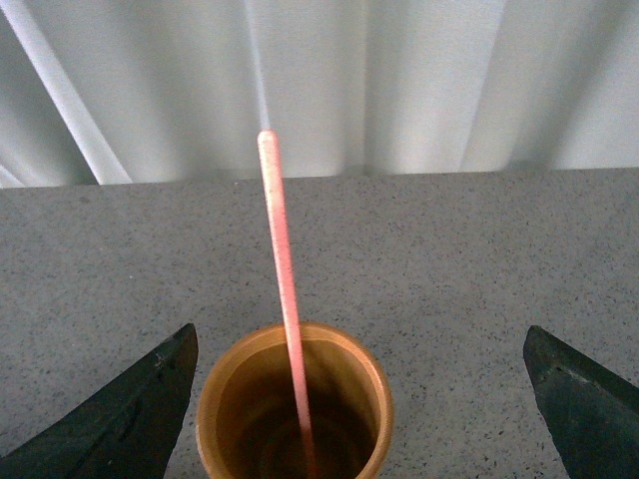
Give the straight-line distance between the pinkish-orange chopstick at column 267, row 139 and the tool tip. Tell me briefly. 8.5 centimetres.
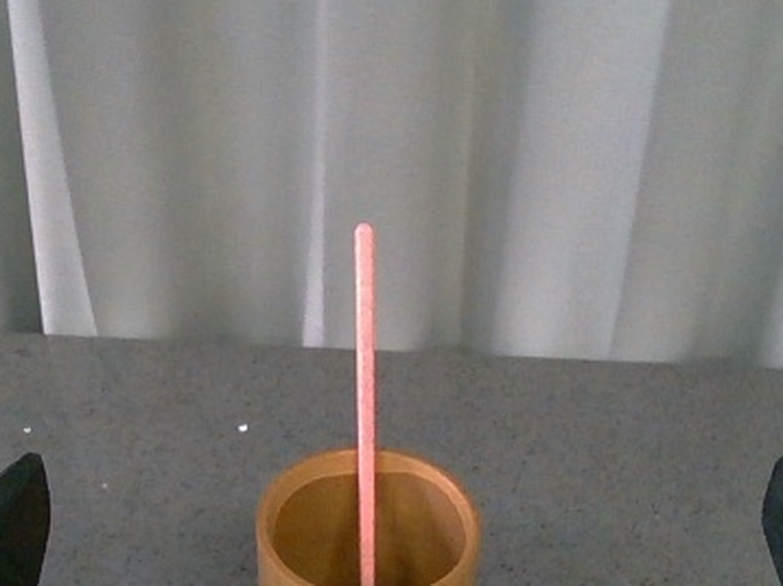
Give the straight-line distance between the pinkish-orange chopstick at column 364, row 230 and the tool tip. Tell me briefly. 24.9 centimetres.
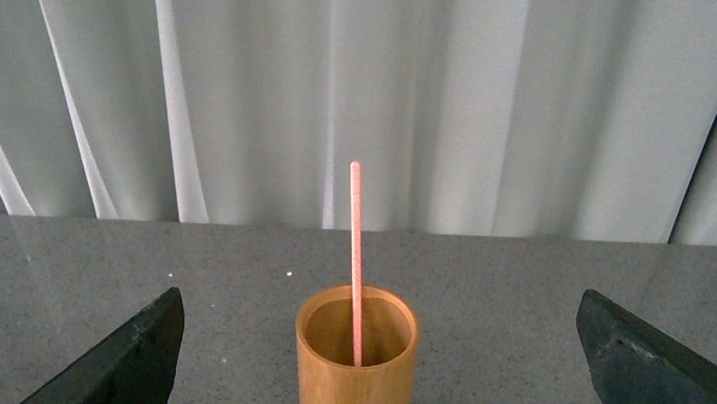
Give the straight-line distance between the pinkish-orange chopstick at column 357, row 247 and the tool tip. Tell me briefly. 24.4 centimetres.
